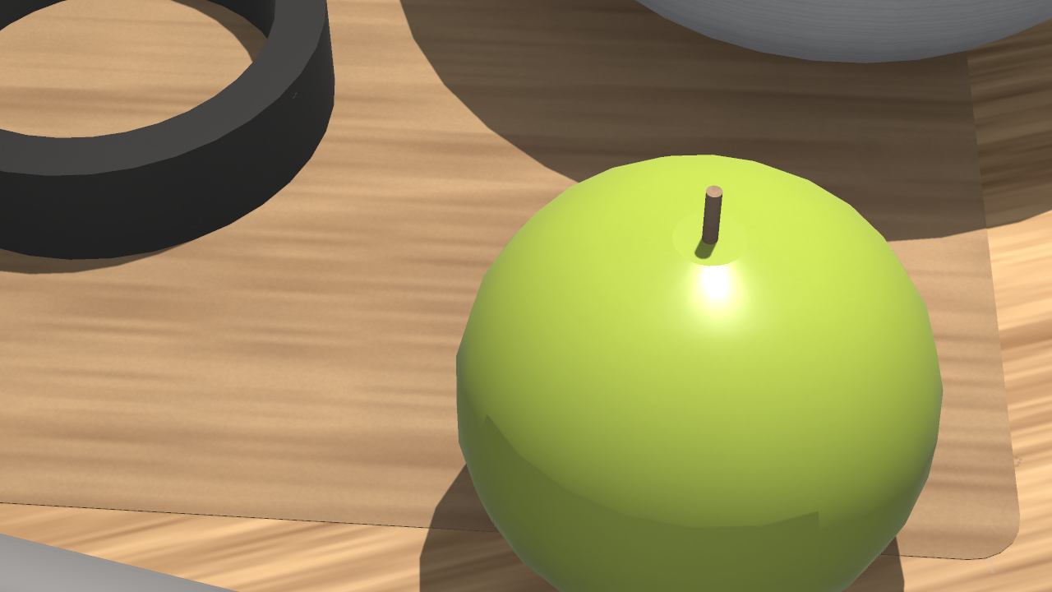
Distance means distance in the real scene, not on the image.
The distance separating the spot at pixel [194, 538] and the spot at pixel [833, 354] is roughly 127 millimeters.
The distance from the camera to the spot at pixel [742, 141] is 421 millimeters.
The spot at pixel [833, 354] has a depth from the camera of 292 millimeters.
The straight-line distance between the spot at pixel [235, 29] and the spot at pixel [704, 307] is 192 millimeters.
